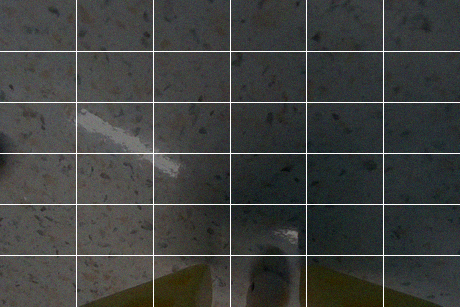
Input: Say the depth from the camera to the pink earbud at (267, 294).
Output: 0.09 meters.
